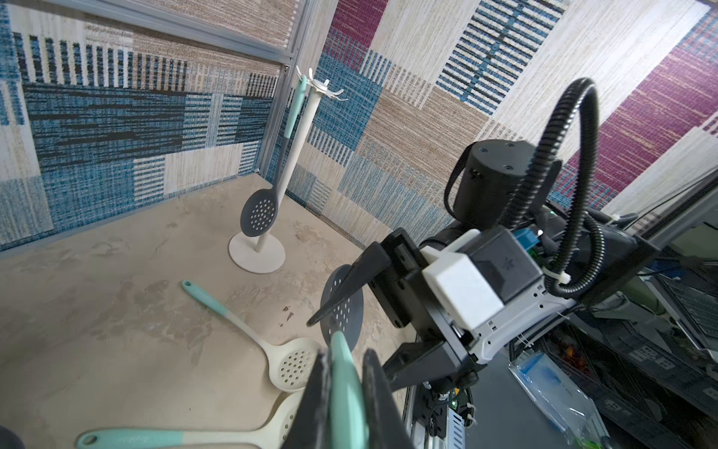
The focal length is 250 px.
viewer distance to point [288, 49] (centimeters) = 73.9
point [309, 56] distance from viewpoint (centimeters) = 75.6
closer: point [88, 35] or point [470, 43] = point [88, 35]
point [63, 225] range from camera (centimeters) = 48.8
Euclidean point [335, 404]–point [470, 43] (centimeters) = 73.2
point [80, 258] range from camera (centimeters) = 45.1
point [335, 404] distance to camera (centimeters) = 6.8
